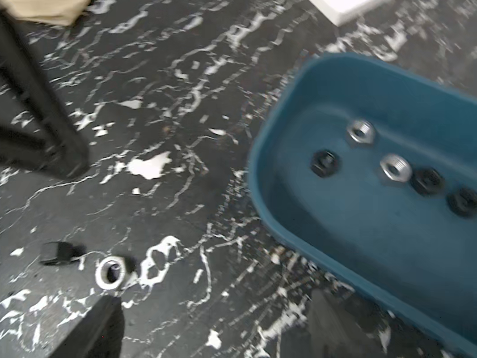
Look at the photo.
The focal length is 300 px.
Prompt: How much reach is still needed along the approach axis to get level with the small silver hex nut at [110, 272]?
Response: 113 millimetres.

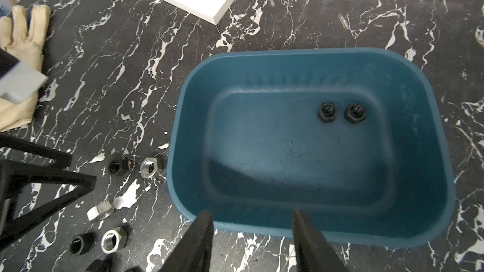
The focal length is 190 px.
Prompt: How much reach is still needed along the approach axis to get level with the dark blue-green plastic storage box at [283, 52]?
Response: 151 millimetres.

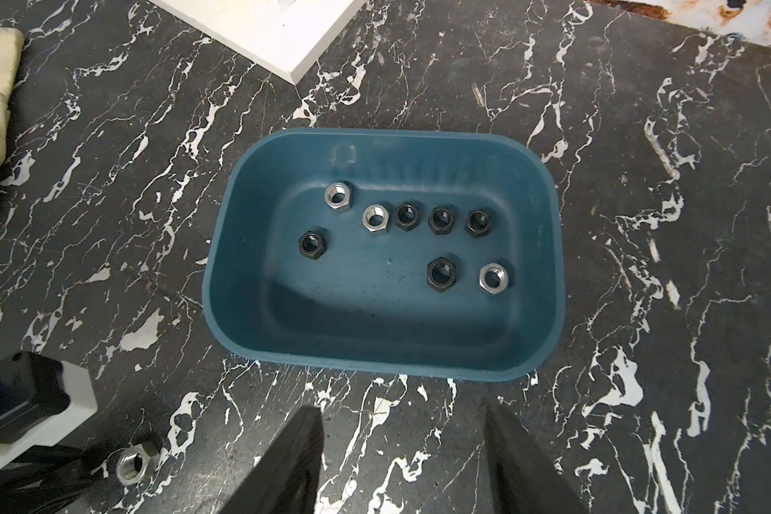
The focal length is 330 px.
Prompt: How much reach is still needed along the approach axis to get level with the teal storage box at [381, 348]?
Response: 140 millimetres.

